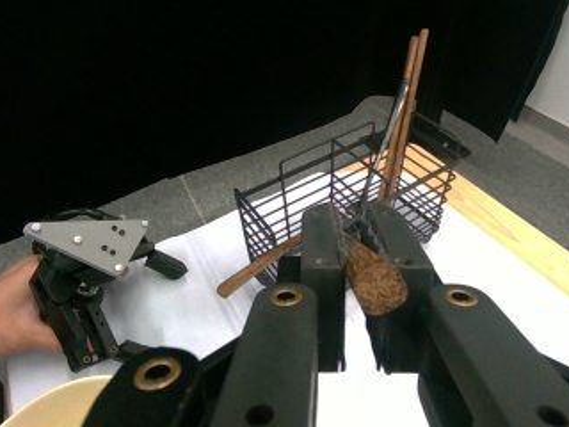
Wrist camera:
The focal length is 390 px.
Distance, the point at (299, 18) to the point at (443, 335) in m?
Close to 1.336 metres.
Could you tell me how far apart the point at (495, 333) and the wooden spoon at (372, 274) really are in m?
Approximately 0.024 metres.
How far back is the point at (441, 251) relative to the point at (495, 333), as seen by the camera in m?
The point at (441, 251) sits 0.378 metres further back.
how far is it the point at (20, 321) to the point at (228, 203)
Measure in m.
They're about 1.010 metres apart.
Does the point at (175, 150) appear closer to the camera than the wooden spoon at (372, 274) in this picture?
no
Please report the distance between the lens and the point at (228, 203). Measure in m.
It's about 1.341 metres away.
